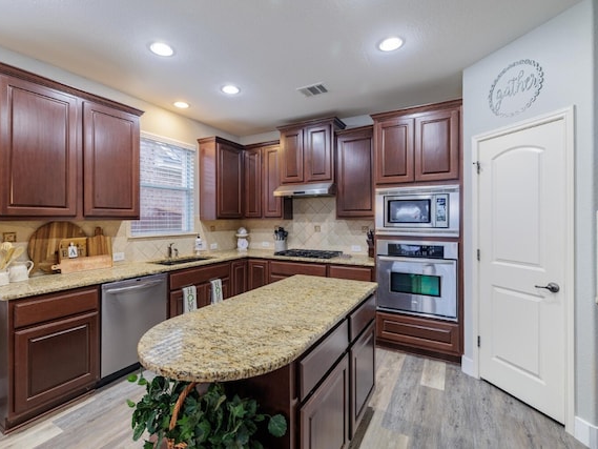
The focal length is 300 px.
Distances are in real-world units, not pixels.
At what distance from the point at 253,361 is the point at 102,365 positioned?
2.08 m

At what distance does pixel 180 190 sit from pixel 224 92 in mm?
1408

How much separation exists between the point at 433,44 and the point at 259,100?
182cm

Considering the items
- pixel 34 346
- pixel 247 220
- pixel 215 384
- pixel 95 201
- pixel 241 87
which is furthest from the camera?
pixel 247 220

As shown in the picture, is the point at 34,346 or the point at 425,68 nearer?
the point at 34,346

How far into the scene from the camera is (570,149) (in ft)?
6.56

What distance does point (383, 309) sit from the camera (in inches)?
129

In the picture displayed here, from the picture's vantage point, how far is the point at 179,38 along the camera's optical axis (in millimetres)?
2211

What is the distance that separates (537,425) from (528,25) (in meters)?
2.74

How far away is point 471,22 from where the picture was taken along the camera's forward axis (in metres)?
2.13

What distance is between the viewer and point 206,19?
2024mm

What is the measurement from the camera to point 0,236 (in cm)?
224

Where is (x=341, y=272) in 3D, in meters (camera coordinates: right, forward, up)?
(0.47, 3.42, -0.54)

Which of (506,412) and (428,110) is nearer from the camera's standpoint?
(506,412)

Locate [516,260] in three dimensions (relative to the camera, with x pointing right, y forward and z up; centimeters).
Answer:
(165, 237, -27)

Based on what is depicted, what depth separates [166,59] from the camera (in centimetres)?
249

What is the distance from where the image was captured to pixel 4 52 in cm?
229

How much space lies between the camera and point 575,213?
2.00 meters

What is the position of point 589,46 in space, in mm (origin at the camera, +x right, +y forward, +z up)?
(1784, 1933, 1096)

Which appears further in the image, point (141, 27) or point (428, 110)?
point (428, 110)

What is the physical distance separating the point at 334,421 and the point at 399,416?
94 centimetres

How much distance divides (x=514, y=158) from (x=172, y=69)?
2.91m

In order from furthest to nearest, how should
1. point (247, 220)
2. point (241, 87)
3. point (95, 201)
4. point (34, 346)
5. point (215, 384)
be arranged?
1. point (247, 220)
2. point (241, 87)
3. point (95, 201)
4. point (34, 346)
5. point (215, 384)
